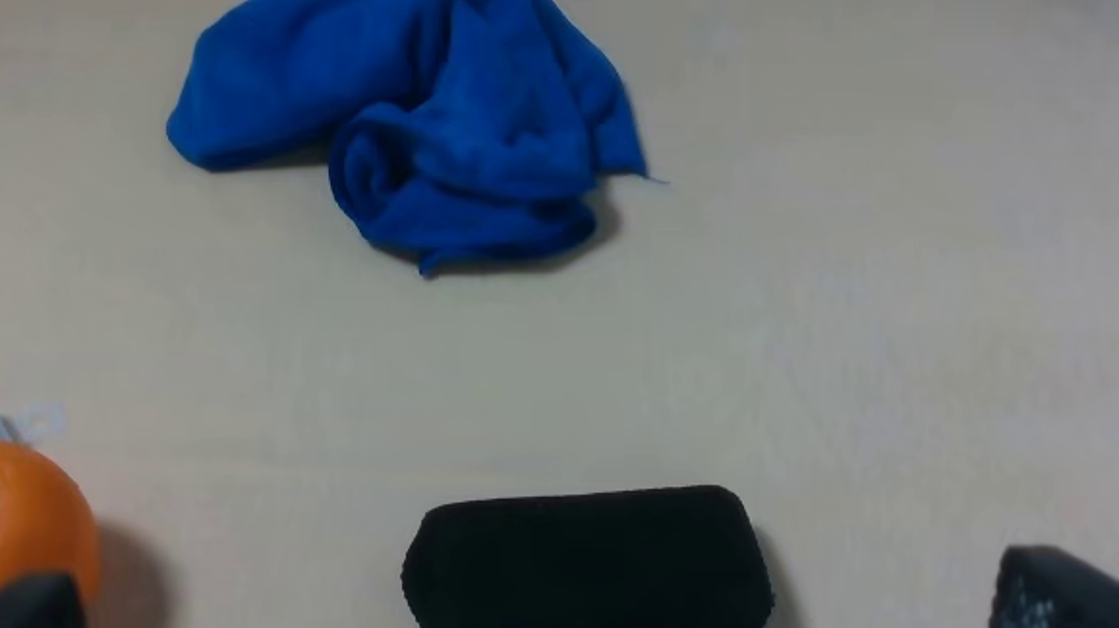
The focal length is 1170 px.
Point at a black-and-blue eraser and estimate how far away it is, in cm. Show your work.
Location: (590, 580)
Endpoints: (404, 595), (766, 562)
Size in pixels = sqrt((766 - 404)^2 + (595 - 562)^2) = 364 px
True size ≈ 12.2 cm
Depth = focal length * true size / size in pixels = 1170 * 12.2 / 364 = 39.2 cm
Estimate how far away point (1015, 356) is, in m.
0.487
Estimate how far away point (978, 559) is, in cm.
42.5
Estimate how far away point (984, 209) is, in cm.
54.1
